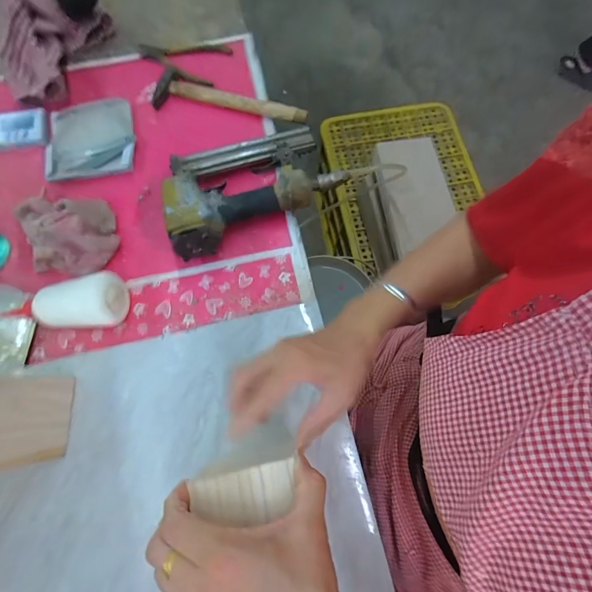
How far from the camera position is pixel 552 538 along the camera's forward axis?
164 mm

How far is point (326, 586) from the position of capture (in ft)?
0.668

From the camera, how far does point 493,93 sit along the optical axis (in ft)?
4.219

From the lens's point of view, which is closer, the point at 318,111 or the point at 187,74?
the point at 187,74

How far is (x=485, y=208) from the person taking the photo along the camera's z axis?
0.303 m

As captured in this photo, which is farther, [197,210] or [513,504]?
[197,210]

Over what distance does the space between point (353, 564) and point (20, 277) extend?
542 mm

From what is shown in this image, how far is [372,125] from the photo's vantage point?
976 millimetres

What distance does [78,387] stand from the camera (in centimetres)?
38.7

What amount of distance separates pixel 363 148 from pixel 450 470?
0.926 meters

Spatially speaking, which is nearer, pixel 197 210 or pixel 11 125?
pixel 197 210

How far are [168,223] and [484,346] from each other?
0.354 meters

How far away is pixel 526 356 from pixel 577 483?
0.064 meters

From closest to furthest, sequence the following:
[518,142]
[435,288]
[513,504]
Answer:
[513,504]
[435,288]
[518,142]

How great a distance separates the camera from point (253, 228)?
0.446 meters

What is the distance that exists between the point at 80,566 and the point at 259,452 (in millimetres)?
217

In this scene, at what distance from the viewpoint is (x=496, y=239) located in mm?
272

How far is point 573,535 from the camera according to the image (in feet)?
0.518

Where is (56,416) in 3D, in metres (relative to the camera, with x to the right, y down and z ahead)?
(-0.267, 0.134, 0.359)

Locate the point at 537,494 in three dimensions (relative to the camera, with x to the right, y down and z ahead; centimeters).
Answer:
(12.4, 10.2, 16.6)

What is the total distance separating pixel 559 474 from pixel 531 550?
0.050 metres

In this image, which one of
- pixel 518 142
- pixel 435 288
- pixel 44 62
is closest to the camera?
pixel 435 288

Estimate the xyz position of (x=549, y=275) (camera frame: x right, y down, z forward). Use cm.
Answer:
(16.3, -1.3, 20.7)
